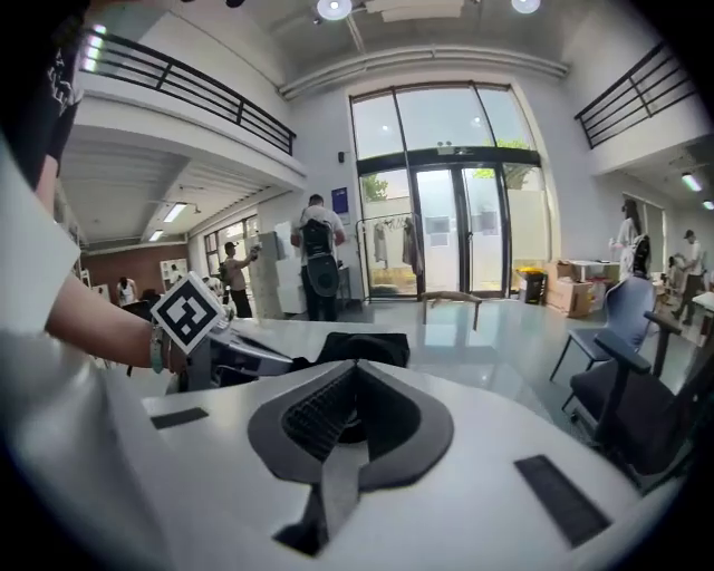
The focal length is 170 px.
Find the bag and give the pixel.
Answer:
[363,347]

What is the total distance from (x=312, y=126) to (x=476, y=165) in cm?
311.0

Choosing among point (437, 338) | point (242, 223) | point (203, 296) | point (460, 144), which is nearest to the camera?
point (203, 296)

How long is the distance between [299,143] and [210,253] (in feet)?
13.896

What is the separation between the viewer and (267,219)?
325.1cm

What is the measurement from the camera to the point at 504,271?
92.17 inches

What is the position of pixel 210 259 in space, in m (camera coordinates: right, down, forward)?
(-4.681, -0.652, 4.270)

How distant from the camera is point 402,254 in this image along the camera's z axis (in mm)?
2754

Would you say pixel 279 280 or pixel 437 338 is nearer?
pixel 437 338

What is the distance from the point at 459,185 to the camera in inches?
92.63

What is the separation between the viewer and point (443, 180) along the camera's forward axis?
2415mm

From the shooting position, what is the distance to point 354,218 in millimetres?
2720

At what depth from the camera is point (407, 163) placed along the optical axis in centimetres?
247.2

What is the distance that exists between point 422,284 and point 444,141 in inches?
101.09

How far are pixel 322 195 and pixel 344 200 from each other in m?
0.428

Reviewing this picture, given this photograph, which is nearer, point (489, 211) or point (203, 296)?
point (203, 296)

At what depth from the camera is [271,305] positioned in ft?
10.033

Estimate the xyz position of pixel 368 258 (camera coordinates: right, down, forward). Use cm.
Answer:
(16.6, -38.9, 296.7)
